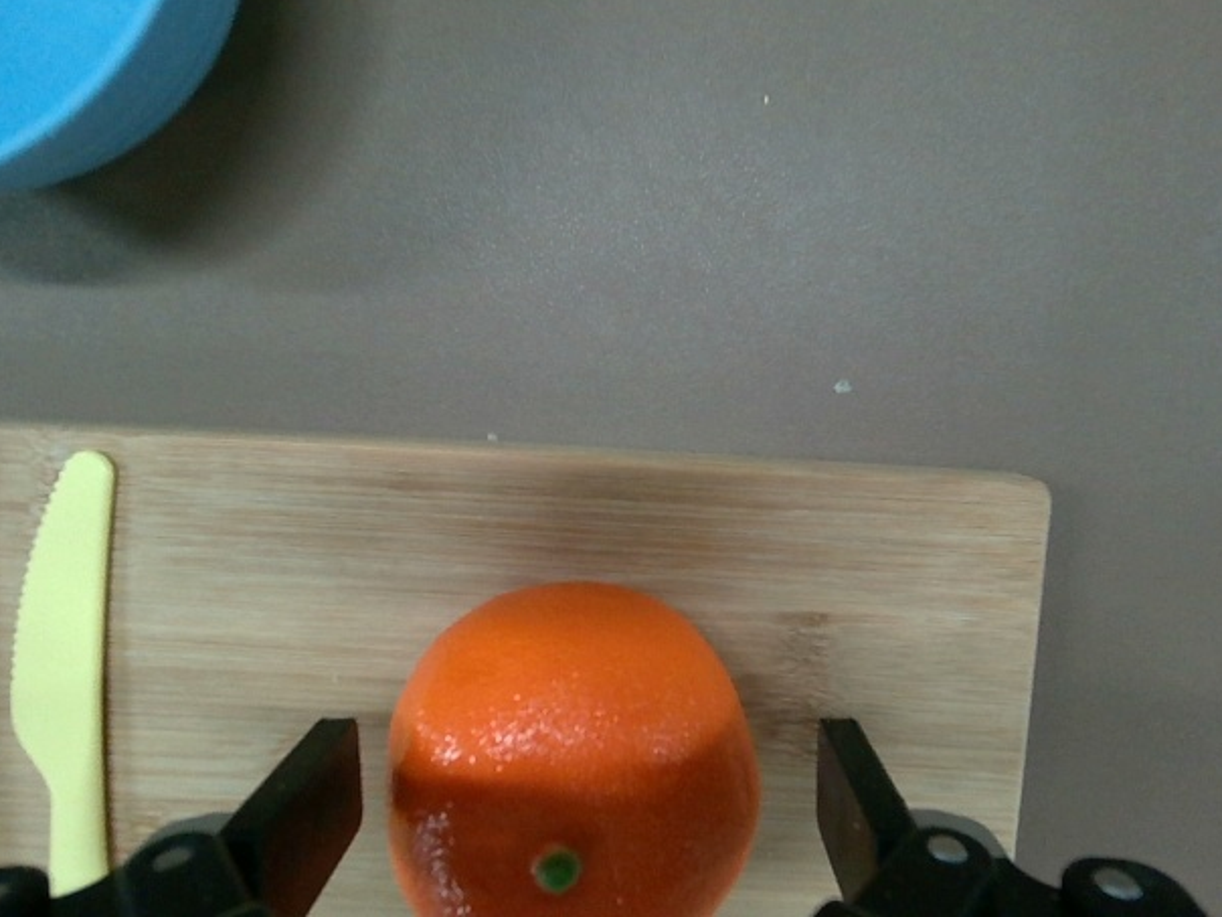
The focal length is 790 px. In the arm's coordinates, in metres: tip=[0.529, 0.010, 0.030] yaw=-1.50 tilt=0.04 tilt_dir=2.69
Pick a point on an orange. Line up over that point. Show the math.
Orange: at (577, 770)
Where the gripper would land: (590, 736)
Error right in the image ≈ 0.000 m
Error up in the image ≈ 0.007 m (measured in the arm's xy plane; from this camera angle, the point appears below the landing spot)
Image right, in the arm's axes = (cos(yaw), sin(yaw)) = (cos(-1.50), sin(-1.50)) = (0.071, -0.997)
Image up, in the arm's axes = (-sin(yaw), cos(yaw)) = (0.997, 0.071)
Move = error right * image right + error up * image up = 0.000 * (0.071, -0.997) + 0.007 * (0.997, 0.071) = (0.007, 0.000) m
Goal = tip + move = (0.529, 0.010) + (0.007, 0.000) = (0.536, 0.010) m
Distance to move = sqrt(0.007^2 + 0.000^2) = 0.007 m
Lined up before the move (within 0.02 m)? 0.007 < 0.02, so yes
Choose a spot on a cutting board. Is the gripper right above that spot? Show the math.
Cutting board: at (290, 573)
Where the gripper would land: (590, 736)
Error right in the image ≈ -0.073 m
Error up in the image ≈ 0.028 m
Image right, in the arm's axes = (cos(yaw), sin(yaw)) = (cos(-1.50), sin(-1.50)) = (0.071, -0.997)
Image up, in the arm's axes = (-sin(yaw), cos(yaw)) = (0.997, 0.071)
Move = error right * image right + error up * image up = -0.073 * (0.071, -0.997) + 0.028 * (0.997, 0.071) = (0.023, 0.075) m
Goal = tip + move = (0.529, 0.010) + (0.023, 0.075) = (0.552, 0.085) m
Distance to move = sqrt(0.023^2 + 0.075^2) = 0.078 m
Lined up (within 0.02 m)? 0.078 >= 0.02, so no
